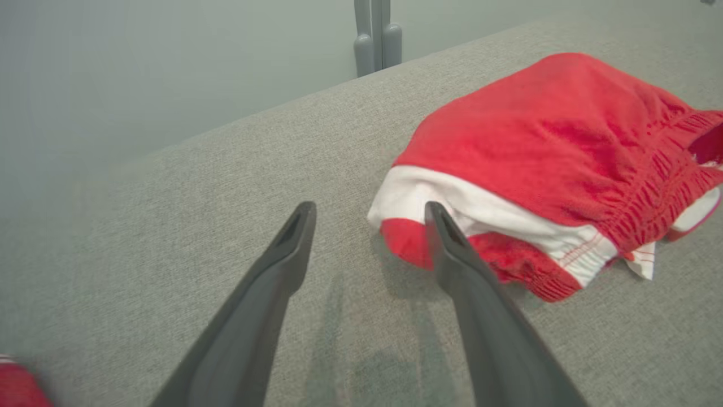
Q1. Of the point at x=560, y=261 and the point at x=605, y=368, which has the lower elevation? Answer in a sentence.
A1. The point at x=605, y=368 is lower.

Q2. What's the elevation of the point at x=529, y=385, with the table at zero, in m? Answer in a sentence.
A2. It's 0.110 m up.

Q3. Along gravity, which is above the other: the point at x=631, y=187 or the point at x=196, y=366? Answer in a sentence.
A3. The point at x=196, y=366 is higher.

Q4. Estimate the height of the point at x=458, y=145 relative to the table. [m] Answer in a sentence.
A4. Its height is 0.080 m.

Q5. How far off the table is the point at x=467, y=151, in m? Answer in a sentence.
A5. It's 0.080 m up.

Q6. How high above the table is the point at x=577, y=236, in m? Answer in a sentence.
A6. Its height is 0.060 m.

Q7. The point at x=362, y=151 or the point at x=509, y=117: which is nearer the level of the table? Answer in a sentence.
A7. The point at x=362, y=151 is lower.

